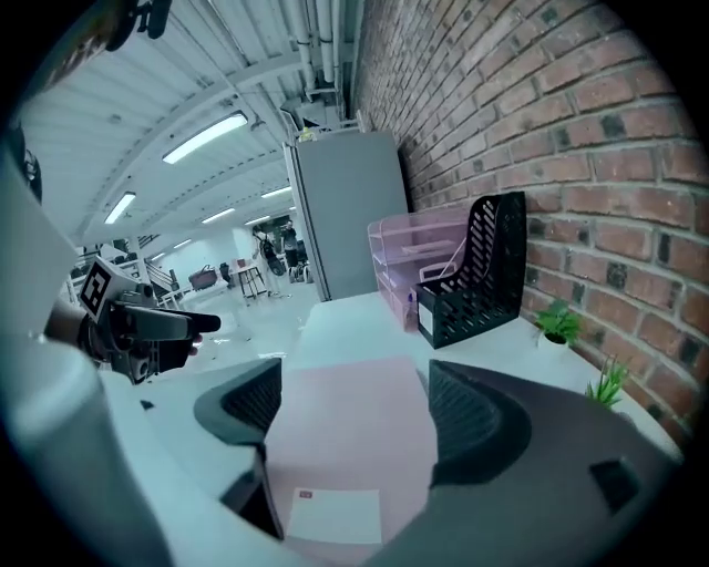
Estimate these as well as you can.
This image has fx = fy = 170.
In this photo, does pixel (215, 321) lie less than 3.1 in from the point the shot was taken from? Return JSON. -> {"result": false}
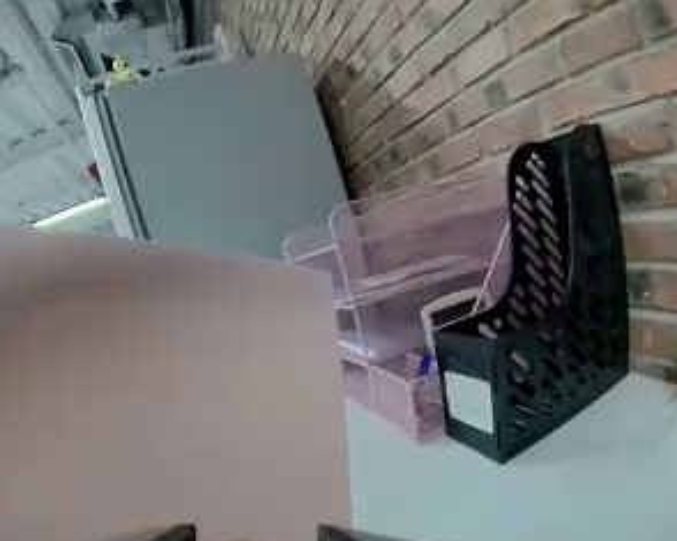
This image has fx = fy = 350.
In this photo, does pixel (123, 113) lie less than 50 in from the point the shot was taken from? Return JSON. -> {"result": true}
